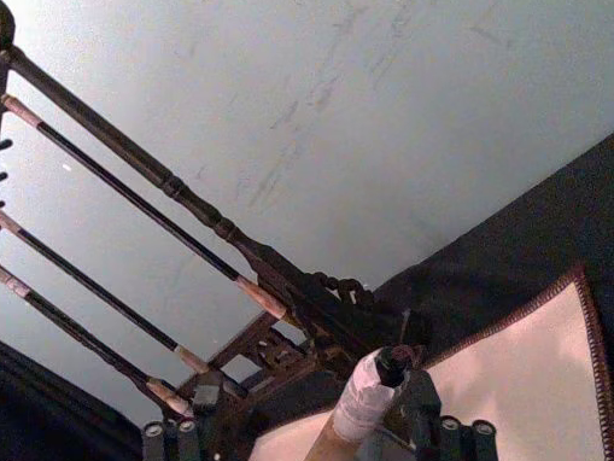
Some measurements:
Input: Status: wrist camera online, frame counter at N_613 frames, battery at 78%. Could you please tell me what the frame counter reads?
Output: The frame counter reads N_613 frames.
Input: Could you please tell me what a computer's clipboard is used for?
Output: A clipboard temporarily holds copied or cut data so that it can be pasted elsewhere.
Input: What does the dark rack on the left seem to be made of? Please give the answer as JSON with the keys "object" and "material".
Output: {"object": "dark rack", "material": "wood"}
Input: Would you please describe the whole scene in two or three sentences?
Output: The view is tilted, with a pale, scuffed wall filling much of the picture and a dark wooden-looking rack with long sticks on the left. Near the bottom, a tan object with a white wrapping and a dark tip lies between dark gripper parts. On the right, a cream-coloured mat with a dark stitched edge rests on a black surface.
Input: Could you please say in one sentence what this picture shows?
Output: It shows a tilted view of a dark rack holding several long sticks with dark and light brown sections against a pale, scuffed wall, with a white-wrapped object near the gripper at the bottom.
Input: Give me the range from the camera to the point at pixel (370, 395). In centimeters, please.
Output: 14.8
